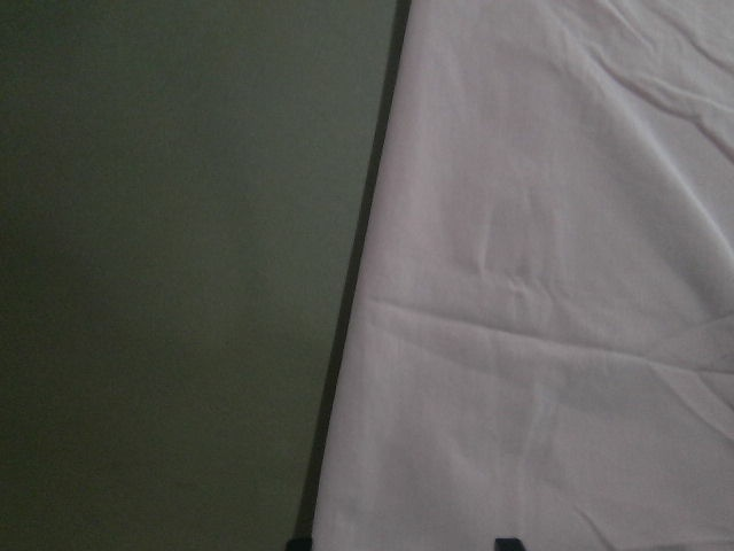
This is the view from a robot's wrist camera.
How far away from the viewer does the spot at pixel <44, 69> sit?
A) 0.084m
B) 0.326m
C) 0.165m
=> C) 0.165m
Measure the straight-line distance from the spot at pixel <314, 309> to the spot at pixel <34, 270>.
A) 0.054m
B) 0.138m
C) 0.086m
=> C) 0.086m
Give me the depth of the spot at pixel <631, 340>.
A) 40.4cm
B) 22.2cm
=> B) 22.2cm
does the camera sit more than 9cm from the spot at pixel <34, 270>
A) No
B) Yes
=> B) Yes
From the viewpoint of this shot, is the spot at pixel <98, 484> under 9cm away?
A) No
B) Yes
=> A) No
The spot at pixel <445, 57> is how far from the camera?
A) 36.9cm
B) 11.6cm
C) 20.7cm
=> C) 20.7cm
